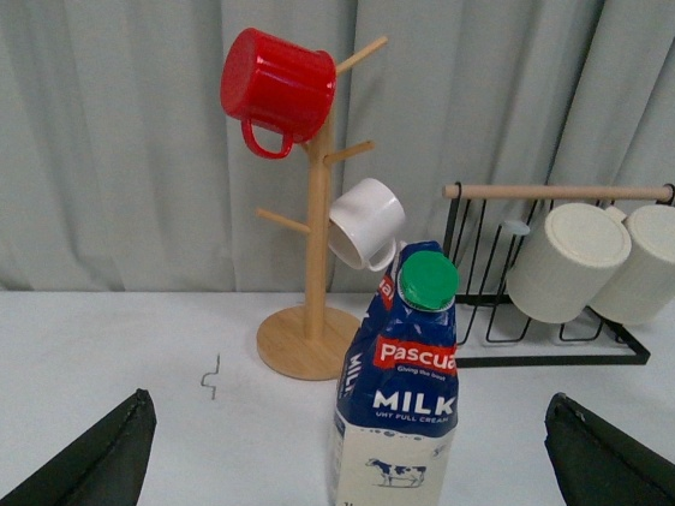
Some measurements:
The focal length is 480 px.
On the wrist camera, does the arm need to shift up or down to be pointed dead at the milk?
Options: up | down
-> down
Looking down the gripper's axis, how far ahead of the tips is the milk?
Options: 0.062 m | 0.031 m | 0.124 m
-> 0.124 m
Which way should I jog the tool to line it up with the milk, left or right?
Options: left | right
-> right
